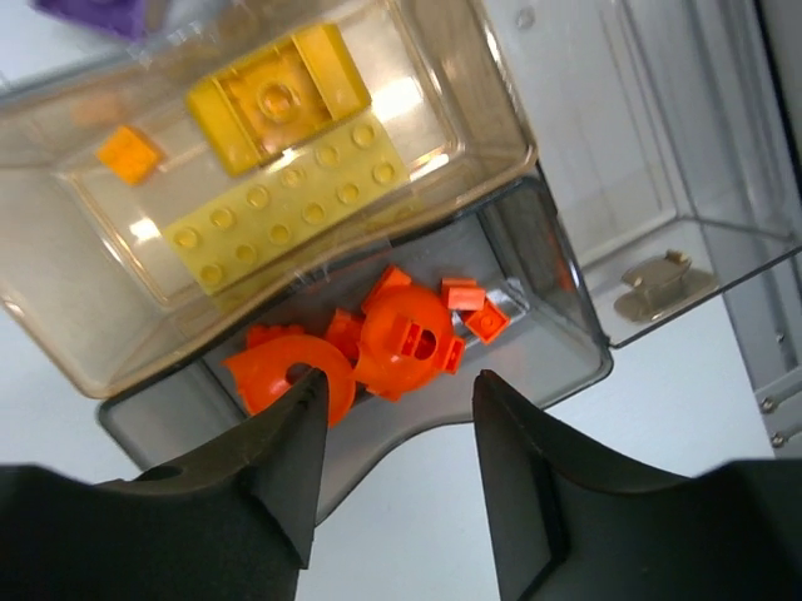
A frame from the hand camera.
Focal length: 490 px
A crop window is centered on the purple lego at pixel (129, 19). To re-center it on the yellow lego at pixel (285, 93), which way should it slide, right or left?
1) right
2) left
1
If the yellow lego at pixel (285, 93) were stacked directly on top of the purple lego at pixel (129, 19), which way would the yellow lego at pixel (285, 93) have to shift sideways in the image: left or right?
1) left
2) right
1
